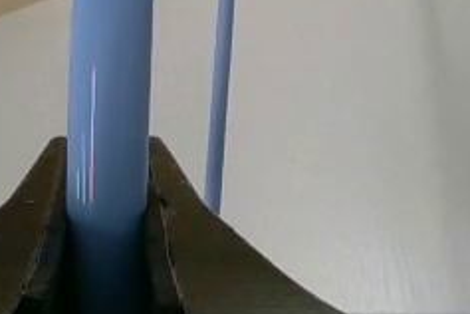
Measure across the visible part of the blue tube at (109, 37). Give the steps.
Physical span ≈ 1.0 cm
Edge pixels: (71, 36), (148, 39)
Span in pixels = √((148 - 71)² + (39 - 36)²) = 77 px
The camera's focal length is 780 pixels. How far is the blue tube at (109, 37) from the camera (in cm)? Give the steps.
Distance = focal length · physical span / span in pixels = 780 · 1.0 / 77 = 10.1 cm
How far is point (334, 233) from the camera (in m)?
0.379
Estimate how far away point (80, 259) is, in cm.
10.1
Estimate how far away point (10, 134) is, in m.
0.614
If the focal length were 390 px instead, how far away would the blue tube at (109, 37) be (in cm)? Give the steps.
Distance = focal length · physical span / span in pixels = 390 · 1.0 / 77 = 5.1 cm
